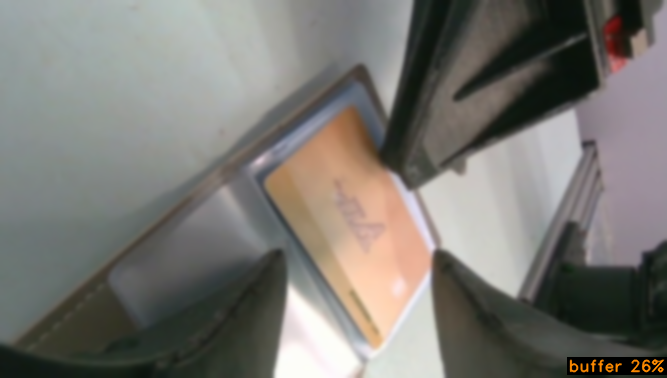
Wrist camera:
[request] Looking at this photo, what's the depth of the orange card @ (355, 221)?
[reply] 17.5 centimeters.
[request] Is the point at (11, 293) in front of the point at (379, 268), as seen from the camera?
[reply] Yep.
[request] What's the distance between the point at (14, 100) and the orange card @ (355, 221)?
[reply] 11.2 centimeters.
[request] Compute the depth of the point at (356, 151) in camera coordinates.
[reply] 18.2 centimeters.
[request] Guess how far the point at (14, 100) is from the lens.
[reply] 10.7 centimeters.
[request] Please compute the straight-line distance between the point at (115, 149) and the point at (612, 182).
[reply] 69.0 centimeters.
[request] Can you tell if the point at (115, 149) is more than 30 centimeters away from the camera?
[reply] Nope.
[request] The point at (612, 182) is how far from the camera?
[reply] 62.4 centimeters.
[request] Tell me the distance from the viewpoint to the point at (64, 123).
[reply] 11.4 centimeters.
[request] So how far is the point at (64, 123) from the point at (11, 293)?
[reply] 4.2 centimeters.
